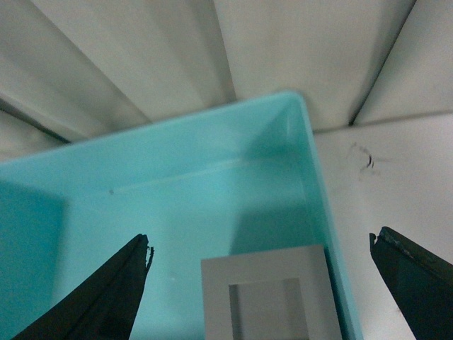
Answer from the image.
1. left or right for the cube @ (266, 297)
right
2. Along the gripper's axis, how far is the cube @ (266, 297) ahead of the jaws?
about 53 mm
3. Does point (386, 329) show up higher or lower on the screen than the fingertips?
lower
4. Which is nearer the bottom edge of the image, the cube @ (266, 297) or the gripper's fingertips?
the cube @ (266, 297)
